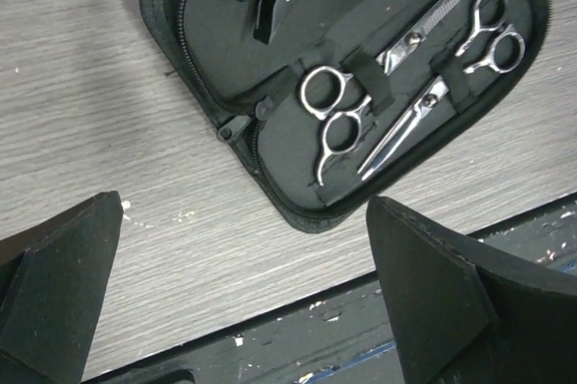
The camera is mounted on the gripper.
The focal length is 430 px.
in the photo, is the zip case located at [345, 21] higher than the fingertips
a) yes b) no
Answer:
a
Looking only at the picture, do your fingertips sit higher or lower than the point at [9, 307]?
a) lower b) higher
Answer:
b
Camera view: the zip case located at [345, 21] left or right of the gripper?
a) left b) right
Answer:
b
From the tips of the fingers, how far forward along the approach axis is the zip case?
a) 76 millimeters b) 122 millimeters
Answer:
b
